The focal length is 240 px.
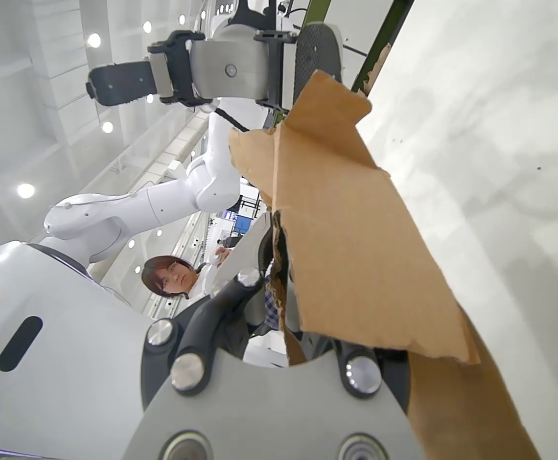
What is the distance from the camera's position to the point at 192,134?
5.826m

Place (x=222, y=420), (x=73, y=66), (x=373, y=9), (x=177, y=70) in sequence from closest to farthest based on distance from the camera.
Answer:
(x=222, y=420)
(x=177, y=70)
(x=373, y=9)
(x=73, y=66)

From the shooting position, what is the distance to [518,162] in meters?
0.162

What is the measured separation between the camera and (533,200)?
0.148 m

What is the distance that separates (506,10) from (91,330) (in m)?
0.633

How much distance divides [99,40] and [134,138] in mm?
1801

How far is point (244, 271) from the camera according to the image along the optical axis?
87mm

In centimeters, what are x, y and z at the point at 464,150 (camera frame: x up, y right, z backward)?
(7.9, 18.7, -21.5)

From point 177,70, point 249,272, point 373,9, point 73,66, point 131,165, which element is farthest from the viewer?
point 131,165

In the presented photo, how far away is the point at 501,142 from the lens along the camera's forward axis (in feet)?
0.581

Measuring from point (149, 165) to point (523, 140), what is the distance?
617.9cm

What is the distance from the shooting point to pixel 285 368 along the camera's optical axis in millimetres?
62

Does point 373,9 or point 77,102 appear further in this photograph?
point 77,102

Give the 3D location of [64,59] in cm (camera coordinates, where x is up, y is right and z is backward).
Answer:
(248.1, -318.0, -304.8)

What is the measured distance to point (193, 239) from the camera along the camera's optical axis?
554.2cm

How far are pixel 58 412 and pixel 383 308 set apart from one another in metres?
0.431

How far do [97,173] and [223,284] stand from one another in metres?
5.484

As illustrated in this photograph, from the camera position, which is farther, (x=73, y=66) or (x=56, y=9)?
(x=73, y=66)

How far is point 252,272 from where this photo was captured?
3.42 inches

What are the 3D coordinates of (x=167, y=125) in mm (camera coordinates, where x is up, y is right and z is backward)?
(2529, -2719, -5461)

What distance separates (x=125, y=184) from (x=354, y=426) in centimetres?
592.4

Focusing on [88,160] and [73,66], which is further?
[88,160]

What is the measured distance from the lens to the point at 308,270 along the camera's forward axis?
3.03 inches
